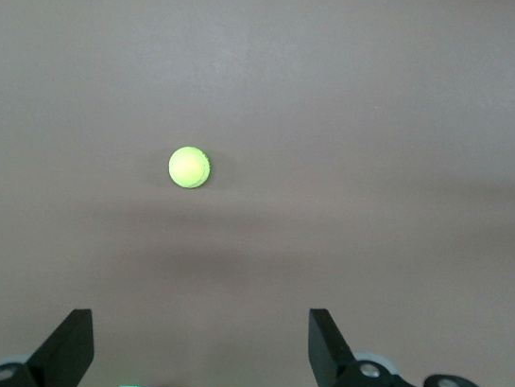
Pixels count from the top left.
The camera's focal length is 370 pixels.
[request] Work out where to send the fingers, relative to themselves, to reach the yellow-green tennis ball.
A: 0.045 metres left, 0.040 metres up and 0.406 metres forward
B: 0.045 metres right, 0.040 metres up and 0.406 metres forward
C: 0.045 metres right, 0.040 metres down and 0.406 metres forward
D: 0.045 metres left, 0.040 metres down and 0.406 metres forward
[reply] A
